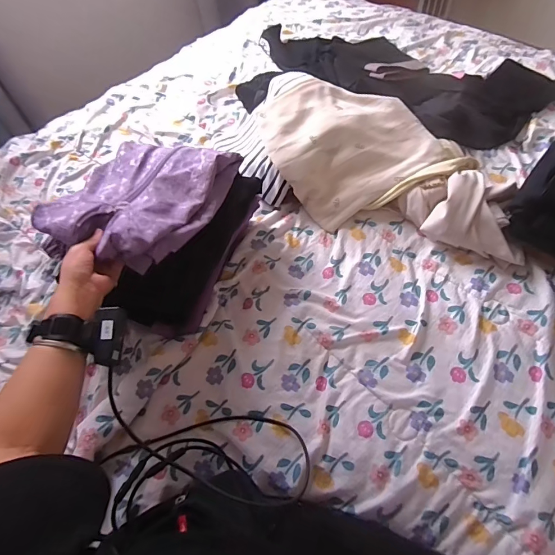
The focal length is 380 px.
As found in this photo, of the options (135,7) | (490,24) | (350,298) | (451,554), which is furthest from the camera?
(490,24)

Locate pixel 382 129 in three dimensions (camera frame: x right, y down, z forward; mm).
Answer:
(222, -311, 795)

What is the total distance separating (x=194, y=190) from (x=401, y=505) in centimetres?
58.2

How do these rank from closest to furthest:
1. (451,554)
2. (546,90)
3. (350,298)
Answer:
(451,554), (350,298), (546,90)

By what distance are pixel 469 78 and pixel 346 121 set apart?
42.7 cm

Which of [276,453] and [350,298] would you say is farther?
[350,298]

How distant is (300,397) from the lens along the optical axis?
623mm

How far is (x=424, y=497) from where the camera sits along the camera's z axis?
0.545 meters

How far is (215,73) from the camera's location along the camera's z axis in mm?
1092

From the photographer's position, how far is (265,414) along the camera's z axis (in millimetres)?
610

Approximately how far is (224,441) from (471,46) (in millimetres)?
1194

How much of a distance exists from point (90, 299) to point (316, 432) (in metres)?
0.383

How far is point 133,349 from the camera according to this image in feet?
2.164

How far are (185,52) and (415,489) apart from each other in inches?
51.49

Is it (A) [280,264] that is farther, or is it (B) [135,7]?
(B) [135,7]

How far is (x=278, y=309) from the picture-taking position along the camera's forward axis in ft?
2.289

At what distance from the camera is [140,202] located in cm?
61.8

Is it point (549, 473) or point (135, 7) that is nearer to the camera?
point (549, 473)

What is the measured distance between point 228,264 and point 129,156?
0.915 ft

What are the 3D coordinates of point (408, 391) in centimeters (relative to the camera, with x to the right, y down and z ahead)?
(21.0, 18.2, 60.9)

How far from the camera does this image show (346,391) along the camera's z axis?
24.38 inches

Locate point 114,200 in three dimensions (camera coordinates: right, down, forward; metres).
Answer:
(-0.268, -0.126, 0.625)

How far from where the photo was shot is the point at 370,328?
65.8 centimetres
